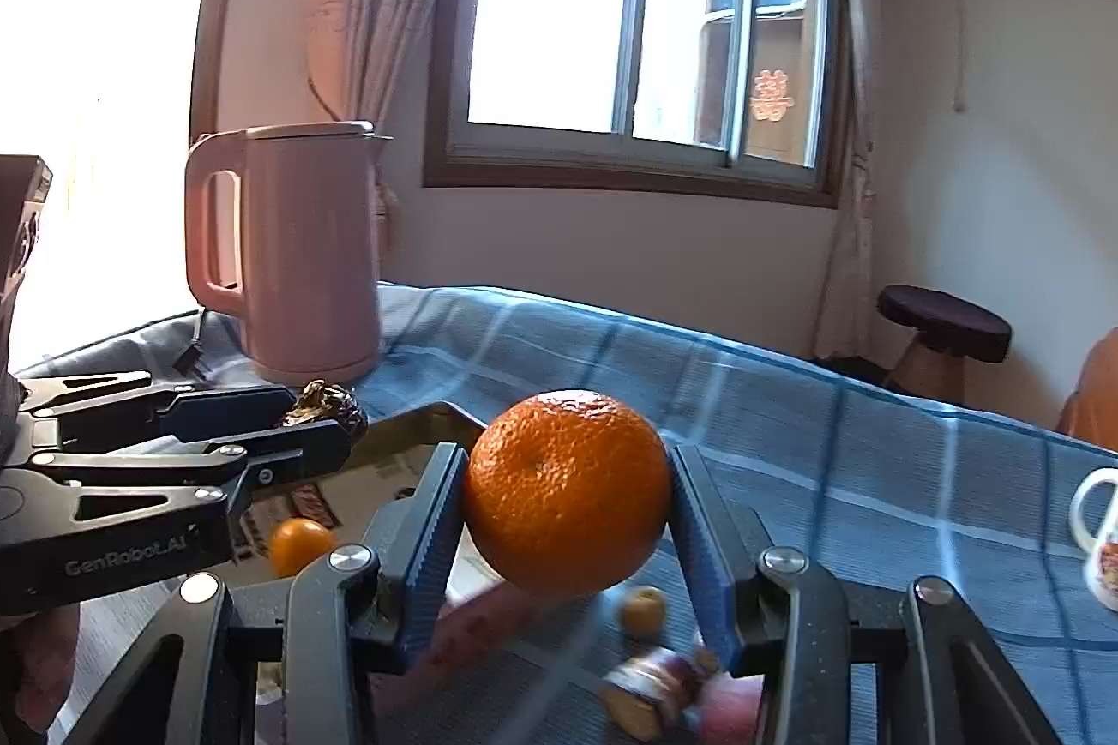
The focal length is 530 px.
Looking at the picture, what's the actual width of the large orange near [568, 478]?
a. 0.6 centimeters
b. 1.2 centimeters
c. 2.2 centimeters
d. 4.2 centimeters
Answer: d
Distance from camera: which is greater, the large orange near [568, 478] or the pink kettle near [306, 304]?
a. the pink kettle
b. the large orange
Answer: a
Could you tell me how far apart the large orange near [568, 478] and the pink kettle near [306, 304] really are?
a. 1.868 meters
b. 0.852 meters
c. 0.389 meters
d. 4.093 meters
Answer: c
